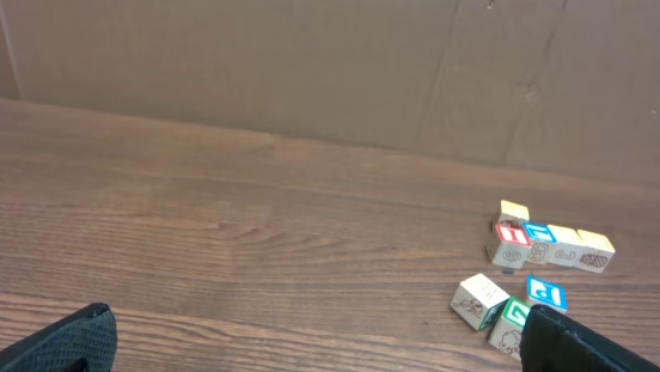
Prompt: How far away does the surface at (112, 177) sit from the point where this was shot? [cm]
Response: The camera is 43.4 cm from the surface at (112, 177).

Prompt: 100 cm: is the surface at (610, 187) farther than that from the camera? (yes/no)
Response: No

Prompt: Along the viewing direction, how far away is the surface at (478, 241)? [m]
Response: Approximately 0.436 m.

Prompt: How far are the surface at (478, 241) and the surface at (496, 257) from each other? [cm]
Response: Around 4.0 cm, point to point.

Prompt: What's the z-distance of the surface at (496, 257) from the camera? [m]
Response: Depth: 0.398 m.

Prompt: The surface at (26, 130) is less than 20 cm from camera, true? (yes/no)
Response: No

